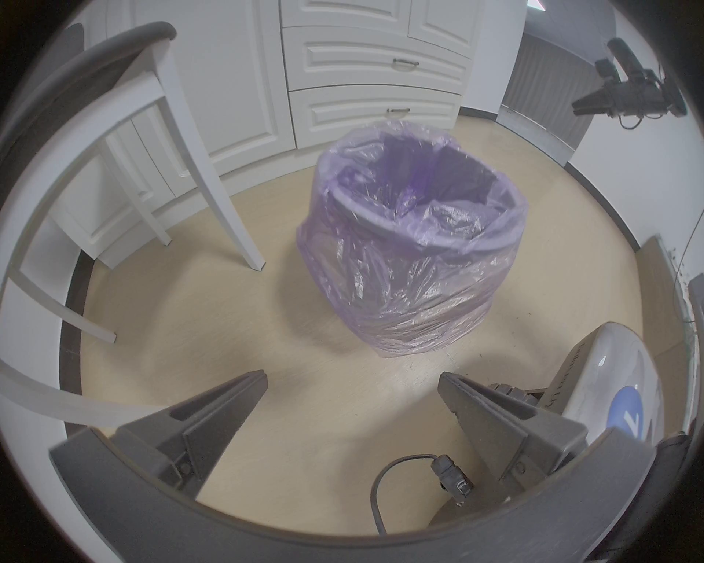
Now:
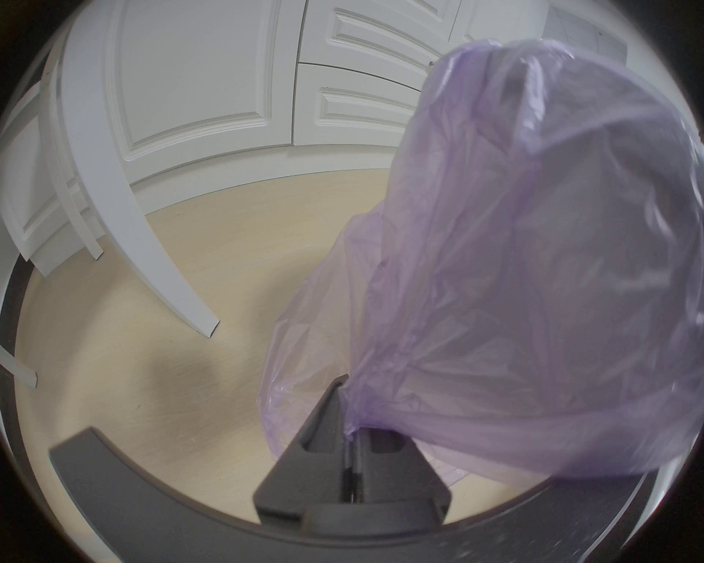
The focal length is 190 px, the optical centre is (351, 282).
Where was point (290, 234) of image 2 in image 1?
[302, 211]
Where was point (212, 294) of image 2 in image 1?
[259, 250]
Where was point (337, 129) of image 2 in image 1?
[328, 130]
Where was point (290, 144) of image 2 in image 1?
[295, 148]
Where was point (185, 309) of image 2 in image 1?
[250, 251]
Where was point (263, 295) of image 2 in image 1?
[289, 246]
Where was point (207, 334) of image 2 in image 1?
[259, 269]
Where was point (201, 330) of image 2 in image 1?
[256, 266]
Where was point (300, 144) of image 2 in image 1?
[302, 147]
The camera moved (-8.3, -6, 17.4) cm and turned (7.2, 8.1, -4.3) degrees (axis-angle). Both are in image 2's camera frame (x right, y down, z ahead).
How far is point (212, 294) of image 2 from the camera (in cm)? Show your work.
Same point in image 1: (259, 250)
Lens distortion: too large to triangulate
Depth ~ 21.9 cm
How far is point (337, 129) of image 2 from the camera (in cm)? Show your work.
Same point in image 1: (328, 130)
Lens distortion: too large to triangulate
Depth ~ 38.5 cm
